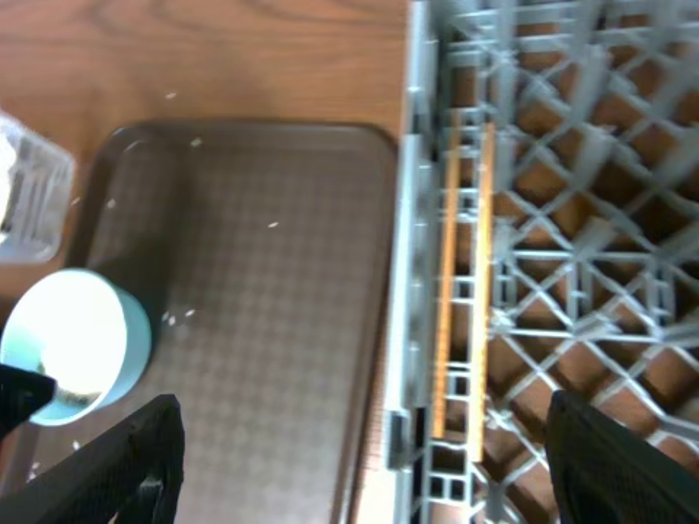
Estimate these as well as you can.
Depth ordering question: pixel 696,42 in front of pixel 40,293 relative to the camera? Yes.
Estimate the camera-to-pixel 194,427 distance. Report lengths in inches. 15 inches.
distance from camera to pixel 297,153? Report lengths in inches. 16 inches.
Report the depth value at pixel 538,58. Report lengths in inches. 14 inches.
